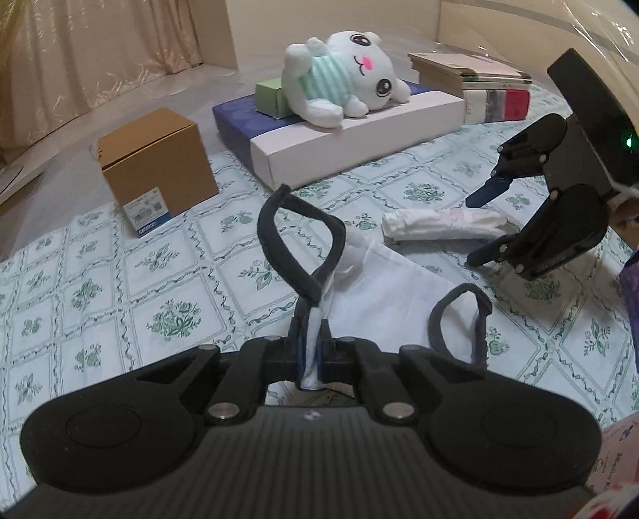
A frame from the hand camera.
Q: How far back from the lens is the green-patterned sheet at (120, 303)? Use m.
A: I'd estimate 0.250 metres.
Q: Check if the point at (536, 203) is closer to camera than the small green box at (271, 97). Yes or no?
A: Yes
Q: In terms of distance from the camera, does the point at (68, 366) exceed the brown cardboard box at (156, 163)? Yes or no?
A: No
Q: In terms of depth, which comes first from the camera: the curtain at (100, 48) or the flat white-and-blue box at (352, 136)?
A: Pretty sure it's the flat white-and-blue box.
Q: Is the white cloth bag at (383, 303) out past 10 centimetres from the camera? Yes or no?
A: Yes
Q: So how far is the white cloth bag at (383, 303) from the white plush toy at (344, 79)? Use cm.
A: Straight line: 27.1 centimetres.
